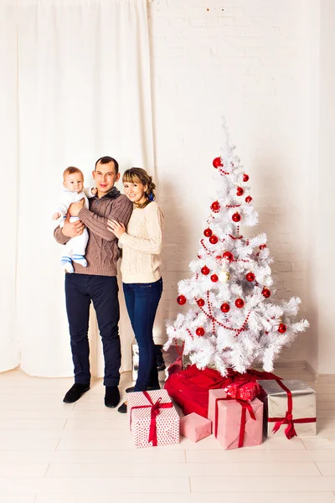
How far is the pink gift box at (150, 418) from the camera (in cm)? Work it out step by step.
Opposite edges: (152, 390), (152, 446)
Physical size: about 26.7 cm
Apparent size = 446 - 390 = 56 px
Focal length: about 470 px
Distance from the camera = focal length * physical size / apparent size = 470 * 26.7 / 56 = 224.1 cm
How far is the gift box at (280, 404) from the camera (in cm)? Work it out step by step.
Opposite edges: (264, 408), (316, 408)
Physical size: about 25.6 cm
Apparent size = 316 - 264 = 52 px
Distance from the camera = focal length * physical size / apparent size = 470 * 25.6 / 52 = 231.4 cm
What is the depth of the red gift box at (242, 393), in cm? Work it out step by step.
Opposite edges: (224, 391), (259, 392)
Physical size: about 17.4 cm
Apparent size = sqrt((259 - 224)^2 + (392 - 391)^2) = 35 px
Distance from the camera = focal length * physical size / apparent size = 470 * 17.4 / 35 = 233.7 cm
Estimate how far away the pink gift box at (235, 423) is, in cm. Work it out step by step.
Opposite edges: (223, 389), (224, 448)
Physical size: about 28.0 cm
Apparent size = sqrt((224 - 223)^2 + (448 - 389)^2) = 59 px
Distance from the camera = focal length * physical size / apparent size = 470 * 28.0 / 59 = 223.1 cm
